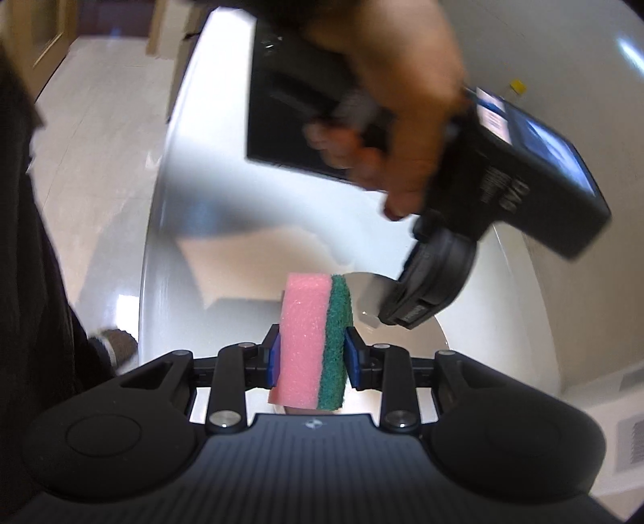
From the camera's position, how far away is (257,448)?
4.8 cm

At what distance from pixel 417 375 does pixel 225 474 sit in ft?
0.231

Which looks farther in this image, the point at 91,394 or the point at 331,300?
the point at 331,300

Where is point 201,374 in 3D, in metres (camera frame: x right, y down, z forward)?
(-0.039, 0.037, 0.088)

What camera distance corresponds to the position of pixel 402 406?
62 mm

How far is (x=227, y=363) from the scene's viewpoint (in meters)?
0.086

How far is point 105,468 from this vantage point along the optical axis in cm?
3.3

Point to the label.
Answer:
(493, 110)

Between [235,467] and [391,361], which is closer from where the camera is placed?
[235,467]

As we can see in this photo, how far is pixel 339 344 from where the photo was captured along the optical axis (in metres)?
0.122

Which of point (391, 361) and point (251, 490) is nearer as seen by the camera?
point (251, 490)

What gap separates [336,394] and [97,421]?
0.094 metres

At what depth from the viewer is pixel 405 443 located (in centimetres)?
4.9

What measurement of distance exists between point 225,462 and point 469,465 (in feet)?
0.146

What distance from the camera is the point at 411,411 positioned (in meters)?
0.060

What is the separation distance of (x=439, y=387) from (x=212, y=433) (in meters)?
0.065

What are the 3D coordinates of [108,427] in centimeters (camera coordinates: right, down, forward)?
(-4.4, 3.5, 4.4)

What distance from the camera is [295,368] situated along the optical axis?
0.390 feet
